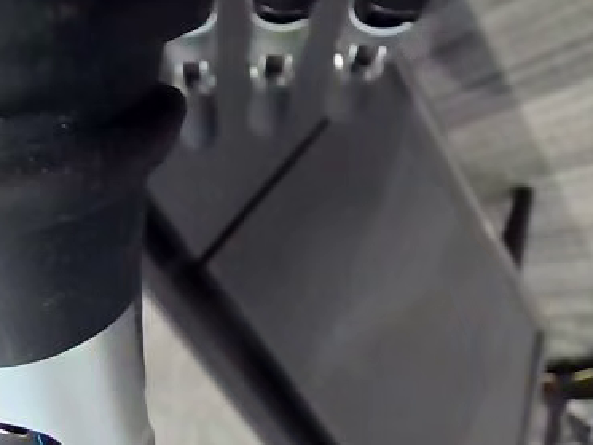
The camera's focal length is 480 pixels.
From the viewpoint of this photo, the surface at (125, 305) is 3 inches away.
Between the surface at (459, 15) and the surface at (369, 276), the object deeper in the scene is the surface at (459, 15).
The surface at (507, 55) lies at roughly 25 inches from the camera.
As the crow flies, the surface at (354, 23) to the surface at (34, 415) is 5 inches.
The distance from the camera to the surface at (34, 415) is 3 inches.
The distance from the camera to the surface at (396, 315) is 16 inches.
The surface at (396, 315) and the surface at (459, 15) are 17 inches apart.
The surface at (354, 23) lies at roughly 5 inches from the camera.
